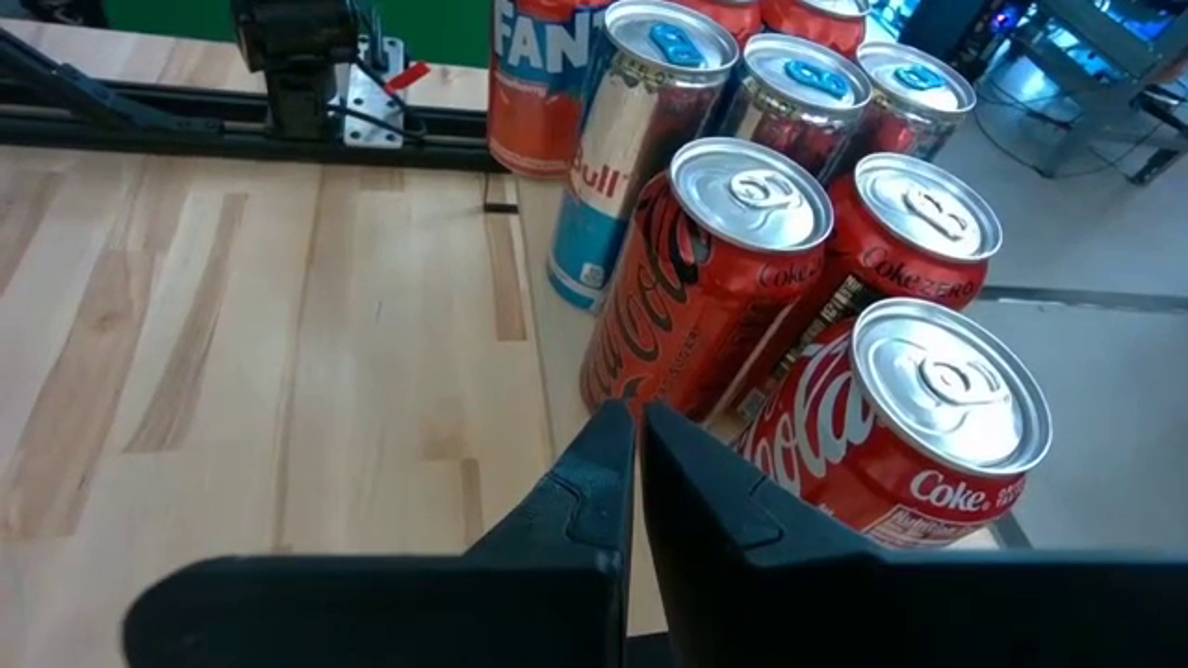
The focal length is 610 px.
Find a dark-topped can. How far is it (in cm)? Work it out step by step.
Pixel: (802, 95)
Edges: (742, 75), (854, 129)
Span in the image = sqrt((854 - 742)^2 + (129 - 75)^2) = 124 px
Actual span: about 4.6 cm
Distance = focal length * actual span / span in the image = 610 * 4.6 / 124 = 22.6 cm
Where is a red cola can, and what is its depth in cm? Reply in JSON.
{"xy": [917, 238], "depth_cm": 19.4}
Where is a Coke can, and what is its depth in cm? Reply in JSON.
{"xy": [901, 433], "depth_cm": 14.2}
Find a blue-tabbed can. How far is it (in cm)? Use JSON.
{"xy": [665, 52], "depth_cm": 21.4}
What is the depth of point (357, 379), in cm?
41.7
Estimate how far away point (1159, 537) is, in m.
1.54
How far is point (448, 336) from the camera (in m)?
0.46
